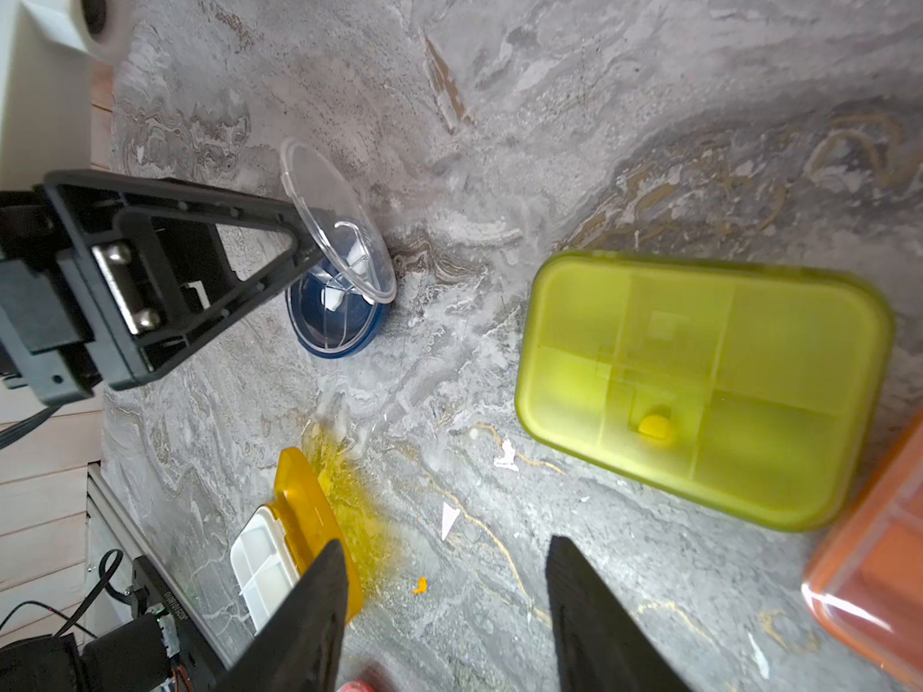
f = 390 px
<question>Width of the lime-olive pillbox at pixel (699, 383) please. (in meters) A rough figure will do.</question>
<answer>0.07 m</answer>
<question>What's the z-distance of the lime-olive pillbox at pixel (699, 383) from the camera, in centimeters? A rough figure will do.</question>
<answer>12 cm</answer>
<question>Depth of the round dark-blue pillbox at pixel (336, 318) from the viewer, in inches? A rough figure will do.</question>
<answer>9 in</answer>
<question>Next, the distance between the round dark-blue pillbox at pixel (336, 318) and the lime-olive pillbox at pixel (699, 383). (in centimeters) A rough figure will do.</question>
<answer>18 cm</answer>
